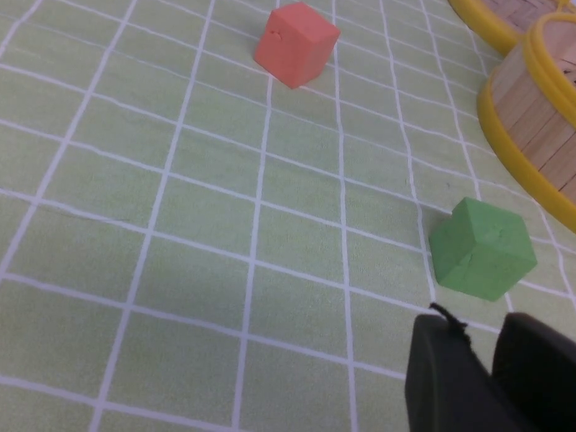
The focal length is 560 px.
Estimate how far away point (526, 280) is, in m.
0.320
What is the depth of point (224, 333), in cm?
22.7
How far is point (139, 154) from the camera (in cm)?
27.6
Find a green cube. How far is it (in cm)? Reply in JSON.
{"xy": [479, 241], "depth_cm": 27.1}
